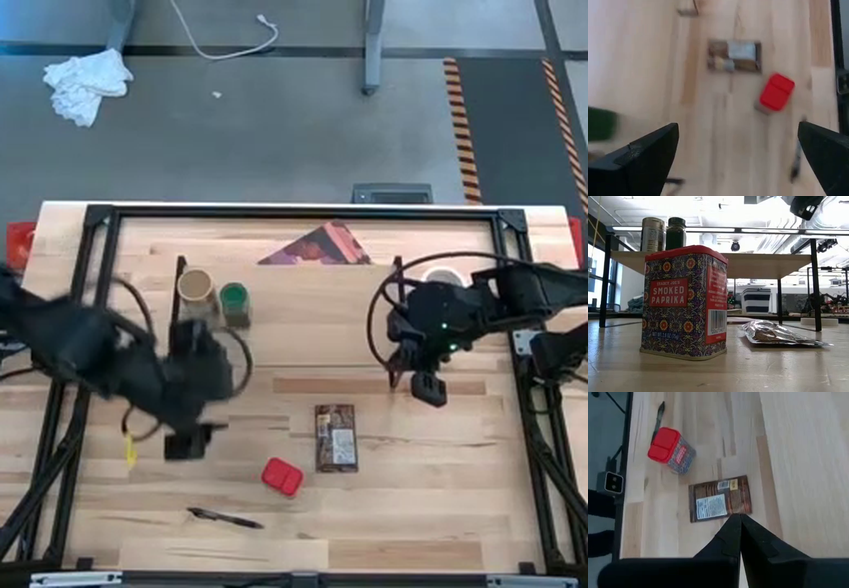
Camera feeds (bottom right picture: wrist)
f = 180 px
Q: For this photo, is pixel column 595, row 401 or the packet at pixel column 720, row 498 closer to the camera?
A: packet at pixel column 720, row 498
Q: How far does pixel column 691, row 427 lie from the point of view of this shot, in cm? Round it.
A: 42
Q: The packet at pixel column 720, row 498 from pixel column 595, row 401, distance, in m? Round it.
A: 2.02
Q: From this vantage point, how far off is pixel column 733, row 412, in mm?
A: 395
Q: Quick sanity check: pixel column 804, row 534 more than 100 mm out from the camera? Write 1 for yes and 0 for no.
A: 1
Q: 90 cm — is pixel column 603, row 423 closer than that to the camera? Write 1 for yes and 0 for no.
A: 0
